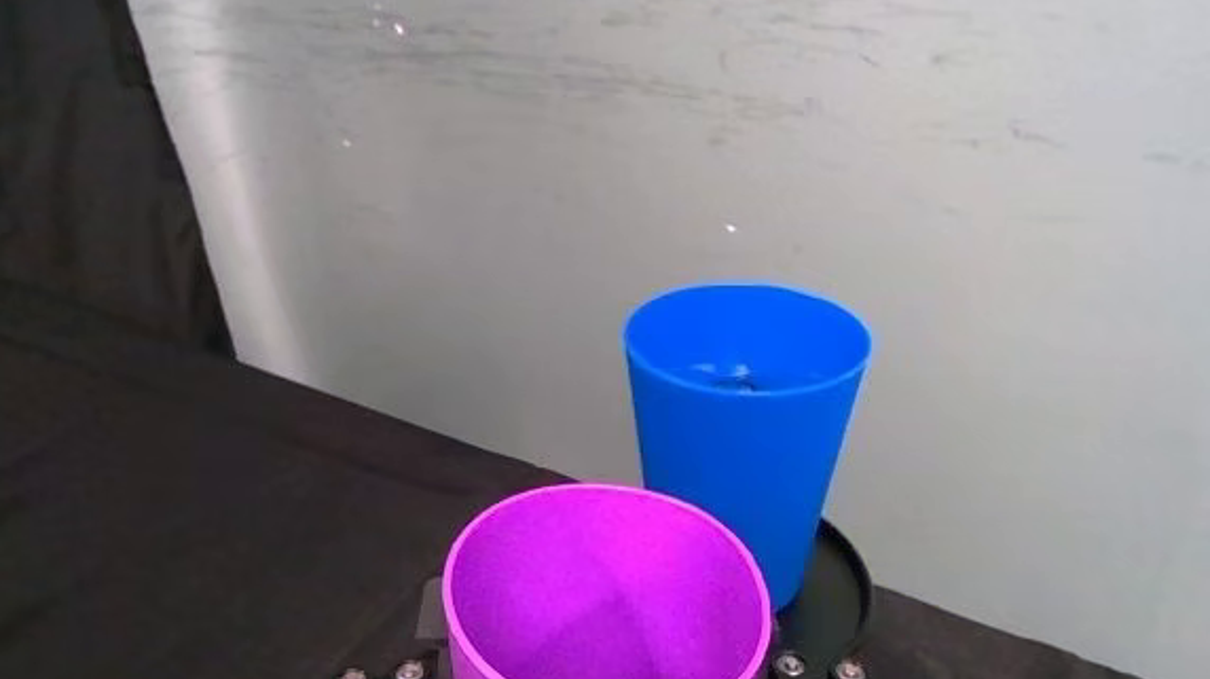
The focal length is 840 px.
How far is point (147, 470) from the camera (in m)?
0.474
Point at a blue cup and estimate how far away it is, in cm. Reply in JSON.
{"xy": [745, 409], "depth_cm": 19.1}
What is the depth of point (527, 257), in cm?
77.5
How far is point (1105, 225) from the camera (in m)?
0.511
